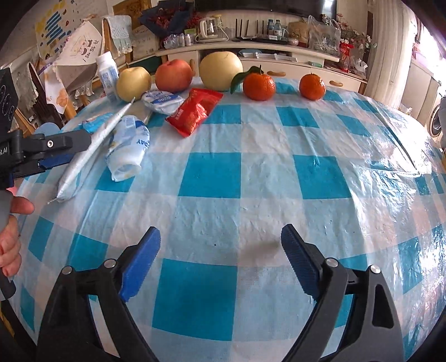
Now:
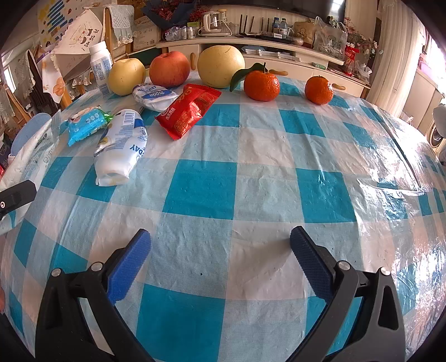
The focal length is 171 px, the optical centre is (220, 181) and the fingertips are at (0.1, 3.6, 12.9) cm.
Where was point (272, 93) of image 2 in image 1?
[268, 93]
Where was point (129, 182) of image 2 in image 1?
[146, 174]
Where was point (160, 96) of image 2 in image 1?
[168, 101]
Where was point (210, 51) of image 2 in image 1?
[210, 58]
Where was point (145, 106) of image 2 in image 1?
[155, 110]
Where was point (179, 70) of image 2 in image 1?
[183, 76]
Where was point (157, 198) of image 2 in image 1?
[173, 184]
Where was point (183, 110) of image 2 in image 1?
[190, 111]
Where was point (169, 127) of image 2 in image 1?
[179, 126]
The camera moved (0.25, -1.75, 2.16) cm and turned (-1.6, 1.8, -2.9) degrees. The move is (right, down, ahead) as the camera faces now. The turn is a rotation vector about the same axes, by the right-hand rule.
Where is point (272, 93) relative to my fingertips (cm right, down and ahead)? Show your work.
Same point in image 1: (268, 93)
Lens distortion: too large to triangulate
Depth by eye ≈ 21.3 cm
Right of the camera ≈ 7.4 cm
Down from the camera ≈ -12.6 cm
From the fingertips = (right, down, depth) − fingertips = (7.4, -12.6, 21.3) − (0.1, 3.6, 12.9) = (7.3, -16.2, 8.4) cm
If I closed now, would that point be between the fingertips? no
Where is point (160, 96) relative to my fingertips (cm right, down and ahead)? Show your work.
Same point in image 1: (168, 101)
Lens distortion: too large to triangulate
Depth by eye ≈ 20.7 cm
Right of the camera ≈ -8.3 cm
Down from the camera ≈ -11.9 cm
From the fingertips = (right, down, depth) − fingertips = (-8.3, -11.9, 20.7) − (0.1, 3.6, 12.9) = (-8.4, -15.5, 7.8) cm
If I closed now, would that point be between the fingertips? no
